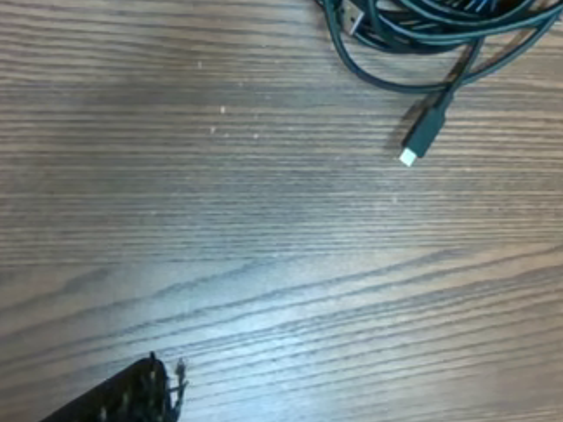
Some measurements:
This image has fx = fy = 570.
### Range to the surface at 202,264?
Roughly 0.305 m.

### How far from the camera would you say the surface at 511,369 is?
Roughly 0.338 m.

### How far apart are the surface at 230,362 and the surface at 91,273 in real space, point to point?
Roughly 0.087 m.

